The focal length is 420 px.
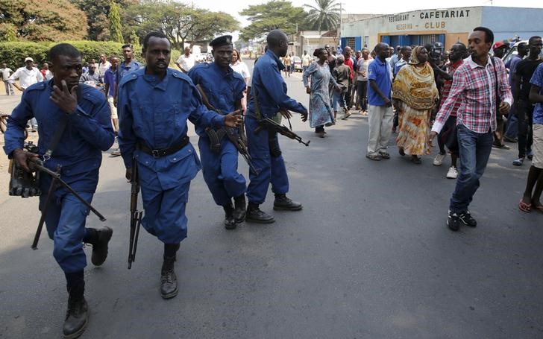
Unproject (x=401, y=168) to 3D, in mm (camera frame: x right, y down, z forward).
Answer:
(2000, -23, 6508)

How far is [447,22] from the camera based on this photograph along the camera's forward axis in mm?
25203

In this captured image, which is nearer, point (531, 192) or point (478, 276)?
point (478, 276)

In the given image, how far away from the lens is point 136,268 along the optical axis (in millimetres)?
3527

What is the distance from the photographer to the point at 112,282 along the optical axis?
3336mm

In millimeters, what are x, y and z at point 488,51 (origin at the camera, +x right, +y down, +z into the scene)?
(2056, -1121, 4004)

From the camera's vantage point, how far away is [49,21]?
31297 millimetres

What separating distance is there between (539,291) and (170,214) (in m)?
2.76

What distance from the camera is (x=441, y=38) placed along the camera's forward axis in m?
25.8

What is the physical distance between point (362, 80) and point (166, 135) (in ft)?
31.8

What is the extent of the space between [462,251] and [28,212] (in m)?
4.75

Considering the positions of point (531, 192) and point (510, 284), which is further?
point (531, 192)

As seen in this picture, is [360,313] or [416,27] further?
[416,27]

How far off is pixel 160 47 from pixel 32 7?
33119 mm

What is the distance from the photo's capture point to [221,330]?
8.92 feet

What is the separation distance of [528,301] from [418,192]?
2454 millimetres

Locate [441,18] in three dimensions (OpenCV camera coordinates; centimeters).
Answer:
(1028, -912, 2564)

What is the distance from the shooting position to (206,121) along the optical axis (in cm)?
334

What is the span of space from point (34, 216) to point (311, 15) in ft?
250

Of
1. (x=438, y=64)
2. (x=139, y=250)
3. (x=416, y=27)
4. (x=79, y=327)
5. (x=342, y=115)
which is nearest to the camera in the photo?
(x=79, y=327)

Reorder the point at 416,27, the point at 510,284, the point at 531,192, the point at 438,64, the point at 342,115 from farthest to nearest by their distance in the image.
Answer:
the point at 416,27
the point at 342,115
the point at 438,64
the point at 531,192
the point at 510,284

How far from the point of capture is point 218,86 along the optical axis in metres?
4.10

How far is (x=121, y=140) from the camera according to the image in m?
3.14
